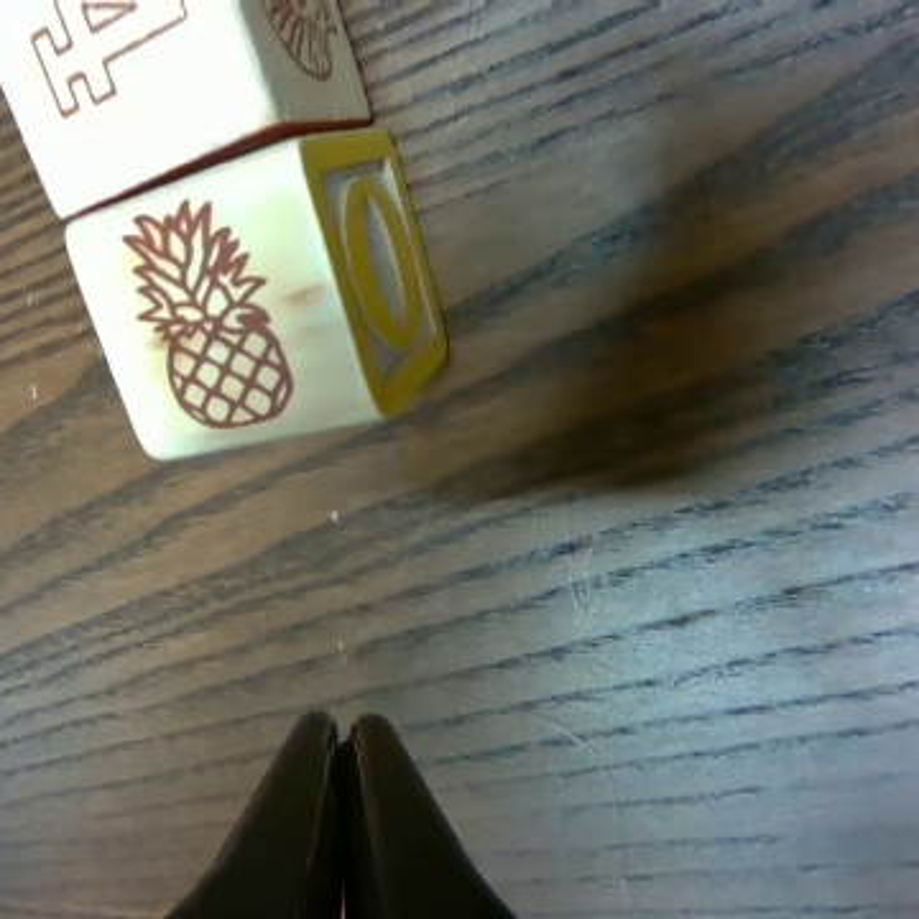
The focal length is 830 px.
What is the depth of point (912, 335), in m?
0.093
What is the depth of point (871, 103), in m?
0.087
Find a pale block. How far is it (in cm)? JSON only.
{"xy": [254, 276], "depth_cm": 8.6}
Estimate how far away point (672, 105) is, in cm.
9.4
